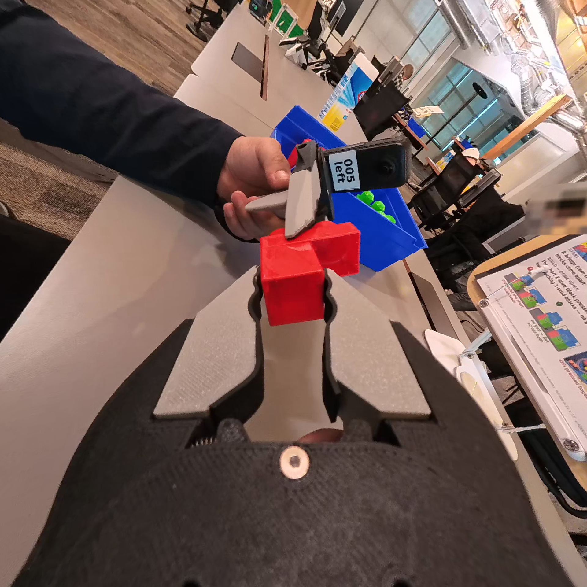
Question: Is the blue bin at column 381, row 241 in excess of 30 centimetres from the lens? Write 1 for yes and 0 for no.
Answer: 1

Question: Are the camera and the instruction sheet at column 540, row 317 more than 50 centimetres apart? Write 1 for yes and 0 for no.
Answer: 0

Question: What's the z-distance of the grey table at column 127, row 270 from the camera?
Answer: The camera is 21.9 centimetres from the grey table at column 127, row 270.

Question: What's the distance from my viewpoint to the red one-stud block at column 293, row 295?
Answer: Around 12.6 centimetres.

